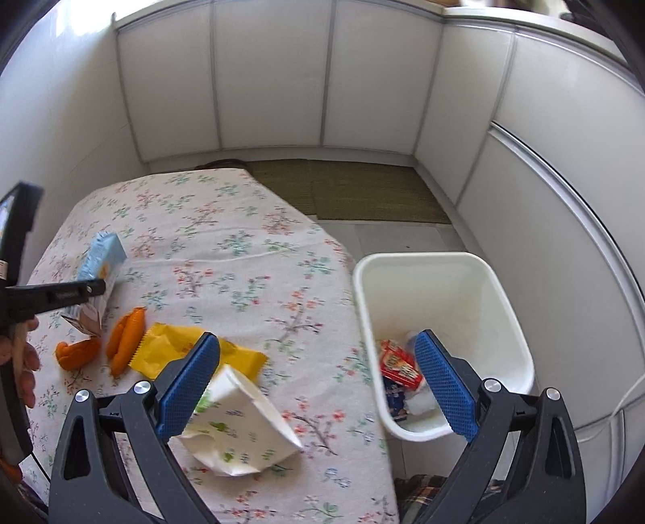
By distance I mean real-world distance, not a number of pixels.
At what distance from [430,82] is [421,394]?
1009 mm

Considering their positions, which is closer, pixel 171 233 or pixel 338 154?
pixel 171 233

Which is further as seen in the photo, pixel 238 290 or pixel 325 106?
pixel 325 106

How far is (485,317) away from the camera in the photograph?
12.08 inches

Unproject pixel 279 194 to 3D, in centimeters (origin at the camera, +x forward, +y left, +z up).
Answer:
(81.3, 12.9, 24.5)

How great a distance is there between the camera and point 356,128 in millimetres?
852

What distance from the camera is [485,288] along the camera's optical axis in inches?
12.20

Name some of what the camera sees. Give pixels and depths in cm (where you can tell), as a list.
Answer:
- carton (98, 262)
- floral cloth (225, 242): 31.0 cm
- brown mat (362, 190): 86.5 cm
- crushed white paper cup (242, 427): 14.8 cm
- white bin (499, 306): 27.9 cm
- yellow wrapper (169, 351): 20.2 cm

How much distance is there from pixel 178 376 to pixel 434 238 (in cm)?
79.7

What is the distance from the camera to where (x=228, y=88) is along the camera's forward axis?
66.9 cm

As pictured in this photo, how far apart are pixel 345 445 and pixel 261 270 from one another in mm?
207

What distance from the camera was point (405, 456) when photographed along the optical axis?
0.35m

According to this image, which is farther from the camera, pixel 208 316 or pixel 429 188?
pixel 429 188

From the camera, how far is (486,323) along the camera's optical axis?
303mm

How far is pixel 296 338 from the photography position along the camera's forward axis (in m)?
0.23

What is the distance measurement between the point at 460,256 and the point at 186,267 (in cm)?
37.4

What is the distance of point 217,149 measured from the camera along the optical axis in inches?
34.09

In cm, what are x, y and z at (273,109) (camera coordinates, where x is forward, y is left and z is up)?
(76.6, 16.2, 57.1)
